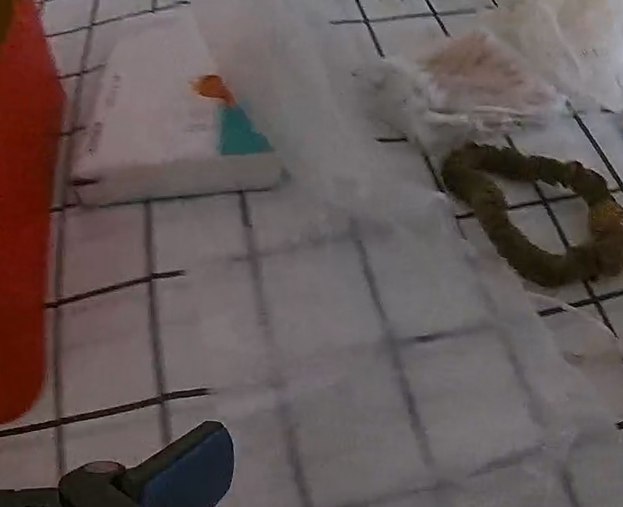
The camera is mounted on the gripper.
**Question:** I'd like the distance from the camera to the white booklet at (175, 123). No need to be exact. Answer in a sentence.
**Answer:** It's 9 inches away.

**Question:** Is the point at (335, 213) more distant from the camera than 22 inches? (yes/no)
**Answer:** no

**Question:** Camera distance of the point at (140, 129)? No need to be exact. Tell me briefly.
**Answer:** Looks like 9 inches.

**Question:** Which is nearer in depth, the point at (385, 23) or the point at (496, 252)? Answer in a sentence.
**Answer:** The point at (496, 252) is closer to the camera.

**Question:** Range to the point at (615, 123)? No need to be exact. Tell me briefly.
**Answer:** 10 inches.

